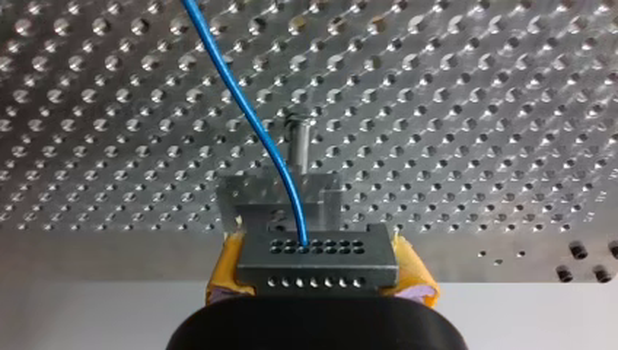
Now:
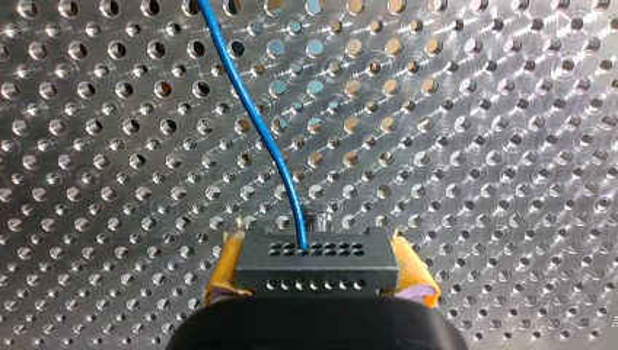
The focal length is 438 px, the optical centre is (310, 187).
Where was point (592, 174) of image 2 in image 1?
[587, 80]
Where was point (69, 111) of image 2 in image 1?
[34, 11]
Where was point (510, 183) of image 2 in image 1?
[500, 88]
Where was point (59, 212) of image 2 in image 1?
[45, 113]
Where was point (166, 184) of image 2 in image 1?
[146, 87]
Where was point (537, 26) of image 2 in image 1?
out of view
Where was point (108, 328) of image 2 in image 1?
[110, 216]
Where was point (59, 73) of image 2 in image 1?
out of view
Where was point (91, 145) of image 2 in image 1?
[62, 46]
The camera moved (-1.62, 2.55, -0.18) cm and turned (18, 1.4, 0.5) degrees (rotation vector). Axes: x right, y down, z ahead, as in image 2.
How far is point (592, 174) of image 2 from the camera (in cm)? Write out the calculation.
Match in image 1: (587, 80)
Lens distortion: small
With the camera's turn undone = (587, 80) rotated by (-18, -1.4, -0.5) degrees = (565, 218)
Disparity in y = 218 − 174 = 44 px
Pixels from centre = 218 − 187 = 31 px
Depth = (focal length × move down − pixels from centre × move ahead) / disparity = (438 × 2.55 − 31 × (-0.18)) / 44 = (1116.9 − (-5.58)) / 44 = 1122.48 / 44 = 25.5 cm
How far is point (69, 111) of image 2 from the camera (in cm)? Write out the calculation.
Match in image 1: (34, 11)
Lens distortion: small
With the camera's turn undone = (34, 11) rotated by (-18, -1.4, -0.5) degrees = (38, 158)
Disparity in y = 158 − 111 = 47 px
Pixels from centre = 158 − 187 = -29 px
Depth = (focal length × move down − pixels from centre × move ahead) / disparity = (438 × 2.55 − (-29) × (-0.18)) / 47 = (1116.9 − 5.22) / 47 = 1111.68 / 47 = 23.7 cm
